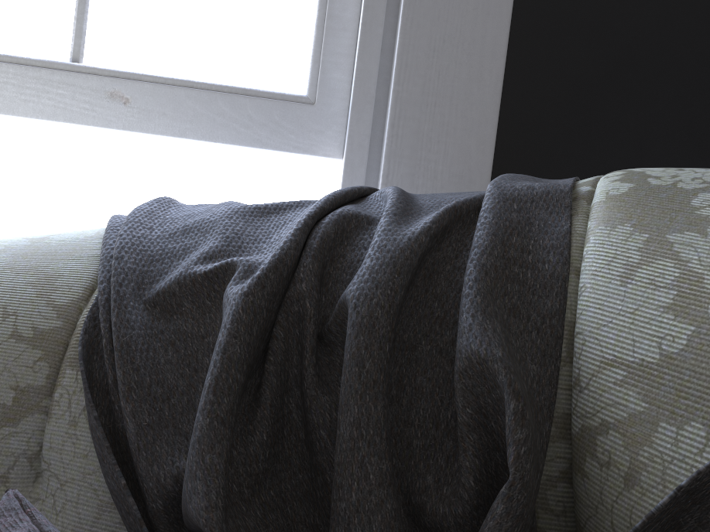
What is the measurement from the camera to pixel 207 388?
453 millimetres

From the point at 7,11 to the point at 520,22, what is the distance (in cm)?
89

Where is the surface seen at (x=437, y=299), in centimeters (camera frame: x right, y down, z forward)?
(6, 2, 50)

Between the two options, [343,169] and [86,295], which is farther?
[343,169]

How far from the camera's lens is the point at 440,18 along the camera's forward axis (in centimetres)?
110

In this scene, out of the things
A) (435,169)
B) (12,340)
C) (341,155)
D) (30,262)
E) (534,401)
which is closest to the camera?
(534,401)

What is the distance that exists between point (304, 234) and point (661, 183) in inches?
10.7

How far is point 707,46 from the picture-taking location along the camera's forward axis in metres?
1.27

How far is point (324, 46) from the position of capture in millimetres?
1171

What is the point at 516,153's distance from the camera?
1256 mm

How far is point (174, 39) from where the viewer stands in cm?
118

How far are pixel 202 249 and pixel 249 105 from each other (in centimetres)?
63

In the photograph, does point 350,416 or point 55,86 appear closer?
point 350,416

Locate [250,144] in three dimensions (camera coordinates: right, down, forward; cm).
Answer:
(-18, -21, 117)

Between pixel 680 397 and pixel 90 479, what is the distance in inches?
15.9

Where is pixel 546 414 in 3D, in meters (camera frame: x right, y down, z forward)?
(0.12, 0.10, 0.44)

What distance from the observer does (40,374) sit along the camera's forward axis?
21.4 inches

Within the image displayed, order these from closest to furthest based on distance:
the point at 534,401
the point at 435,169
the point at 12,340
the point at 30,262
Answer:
the point at 534,401 < the point at 12,340 < the point at 30,262 < the point at 435,169

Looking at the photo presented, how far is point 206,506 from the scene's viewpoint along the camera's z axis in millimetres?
409

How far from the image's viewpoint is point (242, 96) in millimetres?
1166

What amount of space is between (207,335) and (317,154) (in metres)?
0.70

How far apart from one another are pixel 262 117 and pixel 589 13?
63cm

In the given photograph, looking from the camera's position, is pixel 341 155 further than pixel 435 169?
Yes
